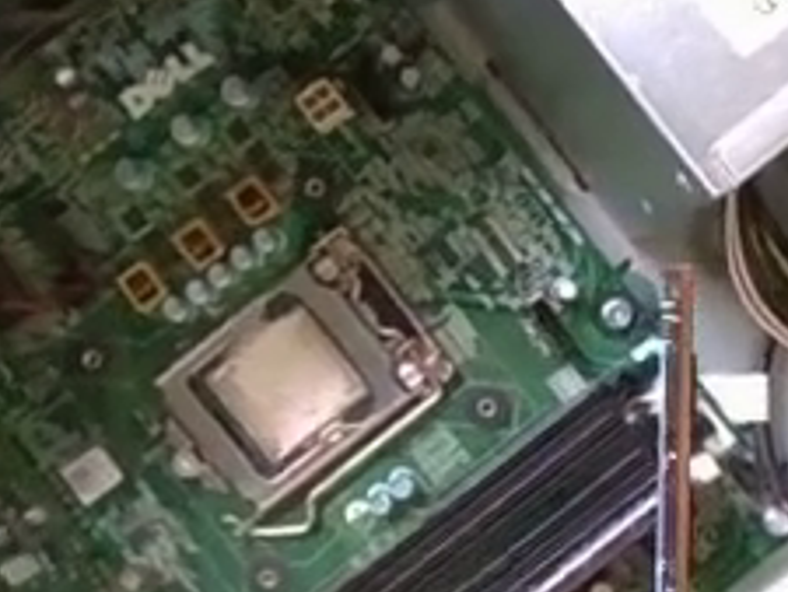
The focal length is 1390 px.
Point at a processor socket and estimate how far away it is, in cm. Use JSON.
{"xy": [320, 369], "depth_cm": 36.9}
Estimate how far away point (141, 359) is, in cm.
37.1
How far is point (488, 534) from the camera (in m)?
0.371
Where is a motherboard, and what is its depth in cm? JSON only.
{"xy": [162, 450], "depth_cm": 37.3}
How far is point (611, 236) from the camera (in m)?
0.385
